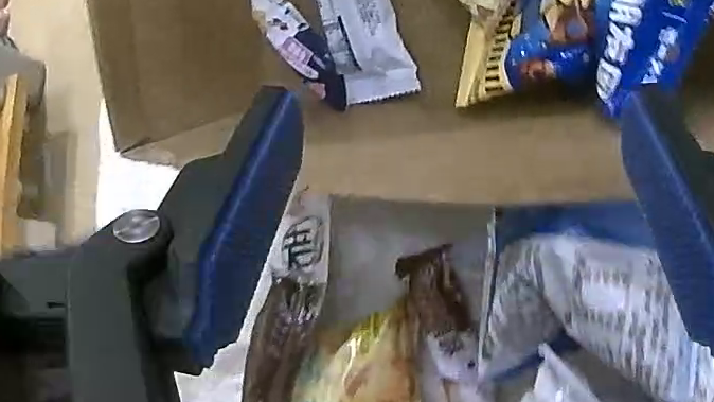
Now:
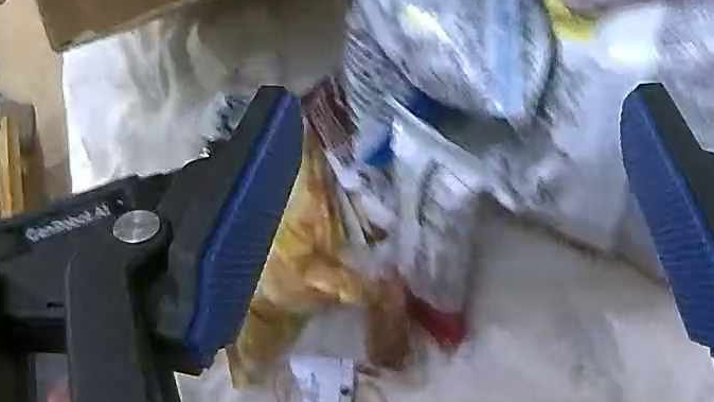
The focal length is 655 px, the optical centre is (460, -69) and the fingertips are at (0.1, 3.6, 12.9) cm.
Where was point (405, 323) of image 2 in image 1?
out of view
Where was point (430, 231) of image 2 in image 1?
out of view
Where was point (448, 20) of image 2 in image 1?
[635, 295]
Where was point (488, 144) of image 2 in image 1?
out of view
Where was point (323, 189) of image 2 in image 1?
[407, 365]
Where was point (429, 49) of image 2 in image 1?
[609, 324]
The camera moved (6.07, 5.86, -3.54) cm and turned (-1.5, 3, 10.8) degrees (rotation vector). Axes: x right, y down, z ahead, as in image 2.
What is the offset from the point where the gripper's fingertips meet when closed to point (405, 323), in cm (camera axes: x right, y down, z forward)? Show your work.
In image 1: out of view, so can't triangulate
Estimated depth ≈ 21.3 cm
Right of the camera ≈ -2.1 cm
Down from the camera ≈ 14.7 cm
Offset = (right, down, depth) - fingertips = (-2.1, 14.7, 21.3) - (0.1, 3.6, 12.9) = (-2.2, 11.1, 8.4) cm
Would closing now pinch that exact spot? no
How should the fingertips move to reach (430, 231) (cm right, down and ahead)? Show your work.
In image 1: out of view, so can't triangulate
Estimated depth ≈ 19.2 cm
Right of the camera ≈ -1.0 cm
Down from the camera ≈ 9.5 cm
Offset = (right, down, depth) - fingertips = (-1.0, 9.5, 19.2) - (0.1, 3.6, 12.9) = (-1.1, 5.9, 6.3) cm
Would closing now pinch that exact spot? no
